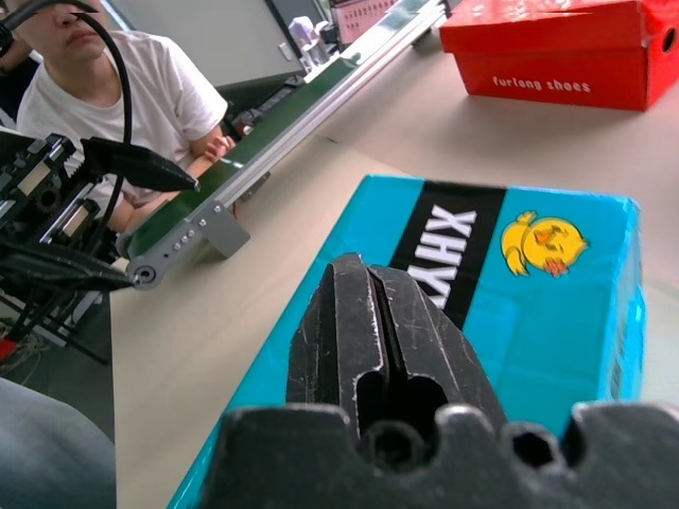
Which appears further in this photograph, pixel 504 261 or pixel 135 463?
pixel 135 463

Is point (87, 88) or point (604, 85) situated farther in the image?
point (87, 88)

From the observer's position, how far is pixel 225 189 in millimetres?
488

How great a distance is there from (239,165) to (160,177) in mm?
233

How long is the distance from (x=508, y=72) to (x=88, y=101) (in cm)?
89.3

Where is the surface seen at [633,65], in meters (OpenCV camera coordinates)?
(0.217, -0.138, 0.301)

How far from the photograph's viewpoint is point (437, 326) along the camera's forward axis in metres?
0.071

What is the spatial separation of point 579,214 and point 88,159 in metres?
0.266

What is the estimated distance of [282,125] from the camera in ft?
1.708

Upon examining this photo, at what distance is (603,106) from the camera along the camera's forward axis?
0.341 metres

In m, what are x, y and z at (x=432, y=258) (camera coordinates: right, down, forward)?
(0.044, 0.002, 0.190)

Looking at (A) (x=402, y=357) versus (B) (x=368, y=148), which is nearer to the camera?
(A) (x=402, y=357)

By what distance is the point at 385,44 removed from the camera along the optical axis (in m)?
0.550

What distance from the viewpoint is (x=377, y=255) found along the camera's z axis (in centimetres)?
20.6

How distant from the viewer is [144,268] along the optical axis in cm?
45.9

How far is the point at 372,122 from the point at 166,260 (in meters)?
0.310

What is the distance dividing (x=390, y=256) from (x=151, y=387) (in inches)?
12.46

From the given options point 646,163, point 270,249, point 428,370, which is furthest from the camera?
point 270,249

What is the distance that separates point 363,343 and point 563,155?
0.330 meters

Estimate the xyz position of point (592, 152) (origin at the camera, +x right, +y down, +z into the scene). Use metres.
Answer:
(0.194, -0.078, 0.313)

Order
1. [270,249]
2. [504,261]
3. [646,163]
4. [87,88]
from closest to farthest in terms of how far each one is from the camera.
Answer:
1. [504,261]
2. [646,163]
3. [270,249]
4. [87,88]

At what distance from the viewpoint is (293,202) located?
1.690 feet

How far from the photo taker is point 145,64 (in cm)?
92.1
